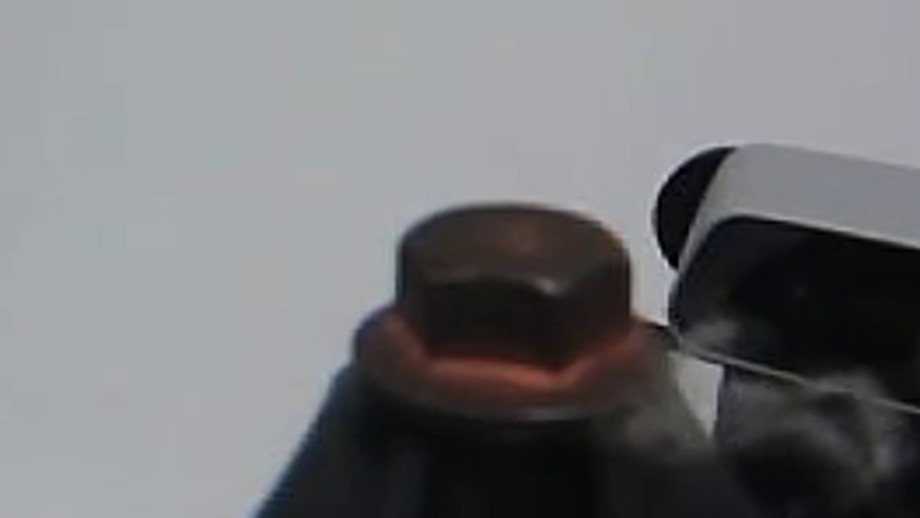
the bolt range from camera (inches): 4.0
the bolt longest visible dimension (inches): 0.6
